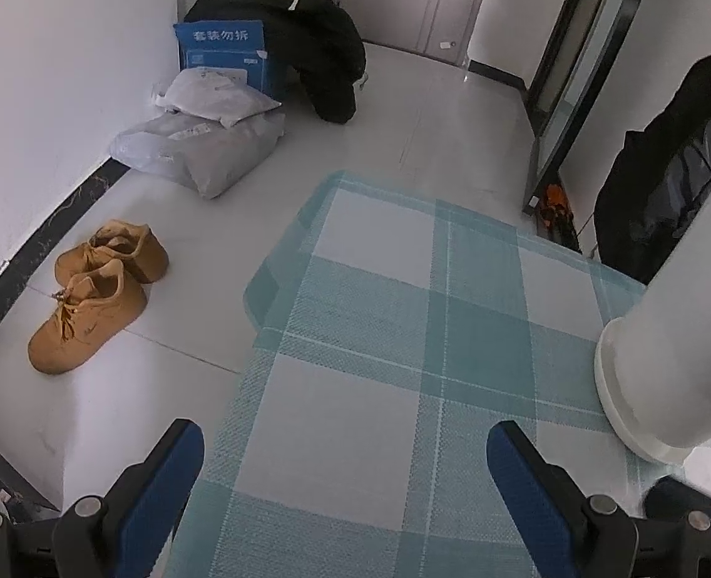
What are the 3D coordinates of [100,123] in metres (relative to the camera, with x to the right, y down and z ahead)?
(-0.632, -0.437, 0.753)

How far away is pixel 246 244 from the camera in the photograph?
0.812 meters

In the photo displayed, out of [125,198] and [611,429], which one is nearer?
[611,429]

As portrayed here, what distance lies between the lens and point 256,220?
0.862 metres

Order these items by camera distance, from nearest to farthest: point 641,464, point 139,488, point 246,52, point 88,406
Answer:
point 139,488
point 641,464
point 88,406
point 246,52

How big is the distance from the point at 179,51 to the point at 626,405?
128.8 cm

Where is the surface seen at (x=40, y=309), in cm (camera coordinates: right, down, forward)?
(-65.8, 2.6, 61.0)

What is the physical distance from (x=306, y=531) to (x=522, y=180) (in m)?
1.341

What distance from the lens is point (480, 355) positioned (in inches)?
8.34

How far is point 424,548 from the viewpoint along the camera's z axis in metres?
0.139

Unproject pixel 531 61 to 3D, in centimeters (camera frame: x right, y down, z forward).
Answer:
(105.8, -139.4, 186.7)

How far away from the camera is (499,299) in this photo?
0.244 m

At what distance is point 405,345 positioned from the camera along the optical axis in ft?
0.674

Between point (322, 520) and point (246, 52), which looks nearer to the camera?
point (322, 520)

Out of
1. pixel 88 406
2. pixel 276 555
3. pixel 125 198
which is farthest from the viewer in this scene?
pixel 125 198

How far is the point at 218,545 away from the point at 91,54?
3.270ft

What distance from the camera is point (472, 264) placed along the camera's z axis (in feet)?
0.849

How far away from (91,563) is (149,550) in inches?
0.71

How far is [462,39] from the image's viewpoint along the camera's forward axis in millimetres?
1920

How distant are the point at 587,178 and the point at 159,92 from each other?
4.151ft

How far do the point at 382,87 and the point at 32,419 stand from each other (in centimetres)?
168.1

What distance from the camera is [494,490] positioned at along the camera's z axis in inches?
6.35

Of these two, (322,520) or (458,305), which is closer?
(322,520)
